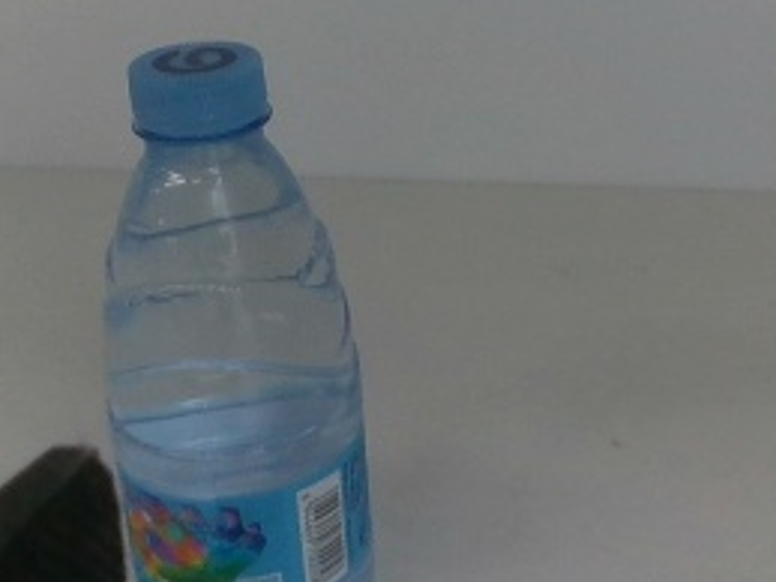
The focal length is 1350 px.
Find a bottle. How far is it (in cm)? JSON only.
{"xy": [226, 307], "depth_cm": 31.9}
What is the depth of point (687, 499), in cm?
42.6
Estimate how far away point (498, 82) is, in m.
0.644
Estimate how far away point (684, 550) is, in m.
0.404
